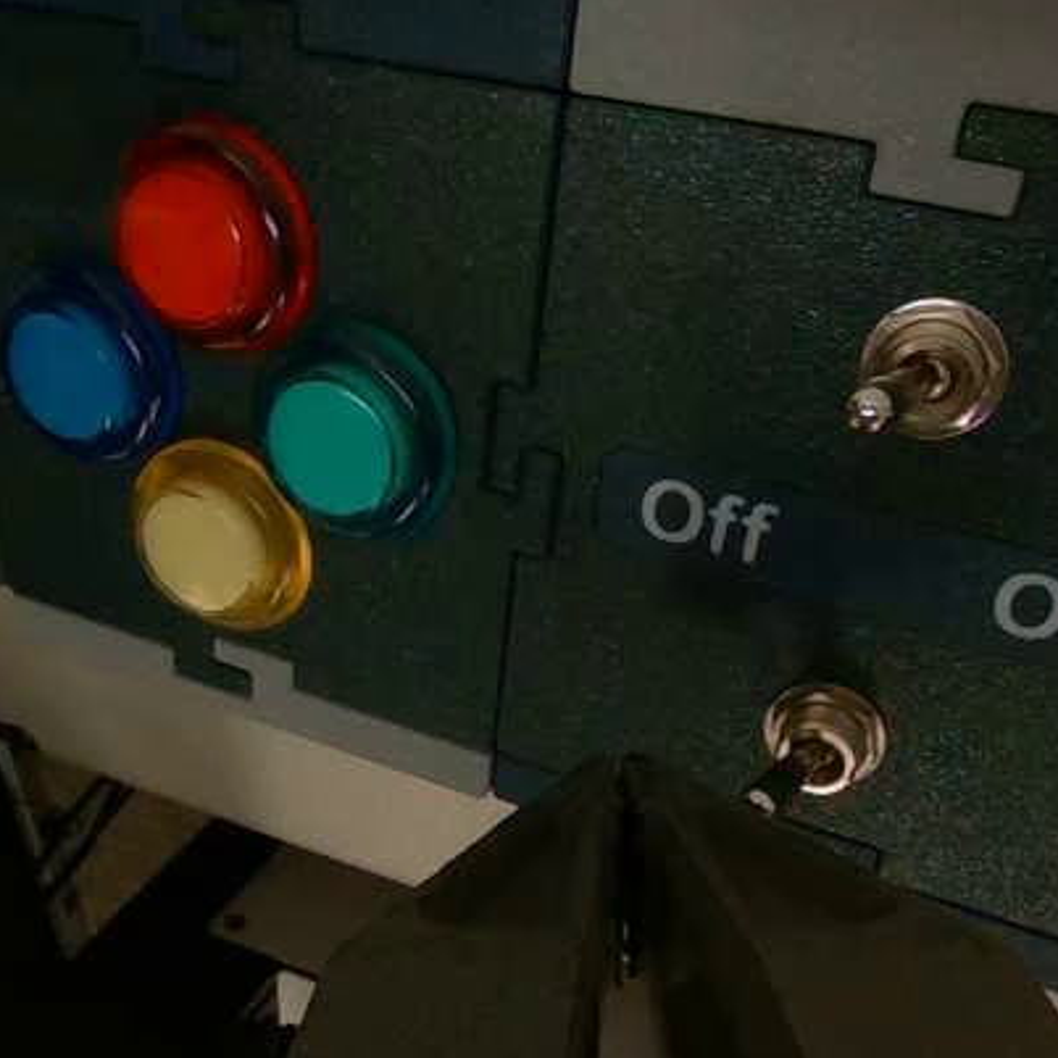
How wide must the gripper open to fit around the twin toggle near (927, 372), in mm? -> 18
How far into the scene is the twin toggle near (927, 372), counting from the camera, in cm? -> 13.3
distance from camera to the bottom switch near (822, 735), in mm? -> 158
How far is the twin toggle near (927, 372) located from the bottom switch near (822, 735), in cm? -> 5.3
